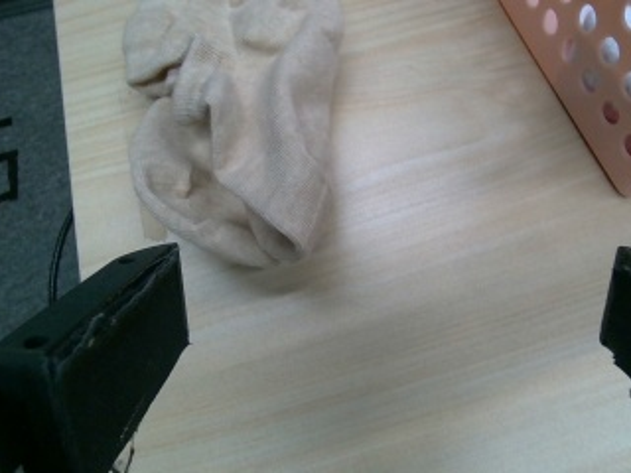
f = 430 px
is the camera less than 10in away from the beige sock at <233, 127>
Return a boolean.
true
Along the viewing direction, how far away is the point at <213, 454>?
5.9in
Depth reading at the point at <383, 156>?
7.0in
How much extra distance from the camera does the point at <62, 56> have compared with the point at <403, 259>?
2.1in
Tell me if the point at <490, 24> is farther away than the point at <535, 363>. Return a boolean.
true
Kindly provide the distance between the beige sock at <233, 127> and the point at <271, 127>.
0.5in
